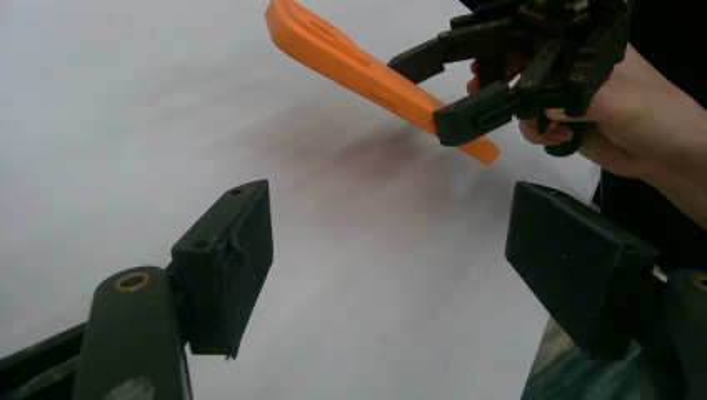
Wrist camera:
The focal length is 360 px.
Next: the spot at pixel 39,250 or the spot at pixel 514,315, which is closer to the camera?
The spot at pixel 39,250.

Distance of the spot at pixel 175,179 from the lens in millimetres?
210 mm.

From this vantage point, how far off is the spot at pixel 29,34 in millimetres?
222 mm.

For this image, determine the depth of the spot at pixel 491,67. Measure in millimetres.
255 mm.

